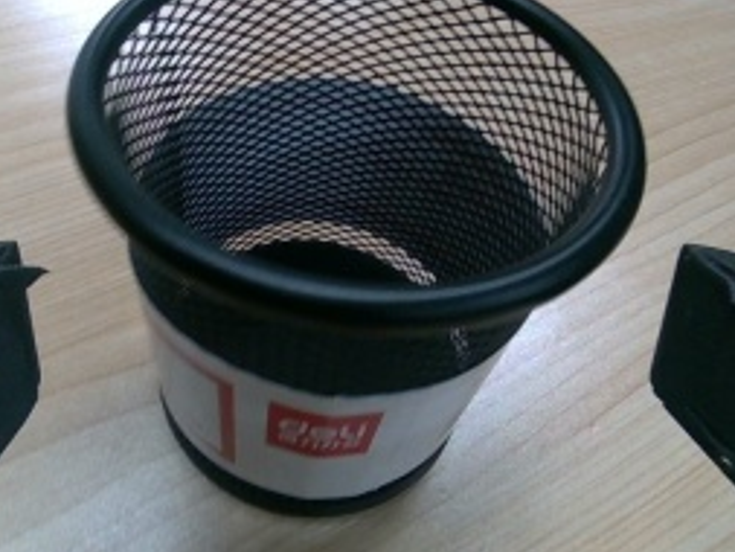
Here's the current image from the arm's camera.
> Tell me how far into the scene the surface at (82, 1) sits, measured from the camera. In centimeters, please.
The depth is 26.6 centimeters.
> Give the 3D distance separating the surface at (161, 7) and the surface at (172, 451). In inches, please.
About 4.2 inches.
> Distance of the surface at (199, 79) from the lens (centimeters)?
Roughly 13.2 centimeters from the viewpoint.
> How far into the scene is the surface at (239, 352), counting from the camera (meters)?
Around 0.097 meters.
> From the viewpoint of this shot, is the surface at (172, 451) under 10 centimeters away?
Nope
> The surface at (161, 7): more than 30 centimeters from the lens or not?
Nope
